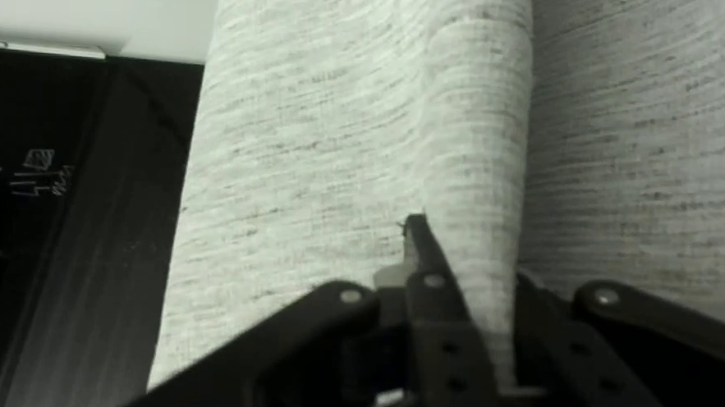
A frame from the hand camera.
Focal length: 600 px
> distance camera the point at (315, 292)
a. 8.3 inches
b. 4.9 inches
b.
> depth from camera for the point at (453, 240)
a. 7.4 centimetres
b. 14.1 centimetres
b.
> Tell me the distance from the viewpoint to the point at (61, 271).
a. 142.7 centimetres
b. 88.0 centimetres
a.
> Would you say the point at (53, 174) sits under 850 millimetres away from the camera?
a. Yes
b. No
b.
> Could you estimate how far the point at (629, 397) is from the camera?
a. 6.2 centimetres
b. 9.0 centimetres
b.
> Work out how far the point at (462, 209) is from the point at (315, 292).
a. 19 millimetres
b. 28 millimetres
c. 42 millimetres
c.
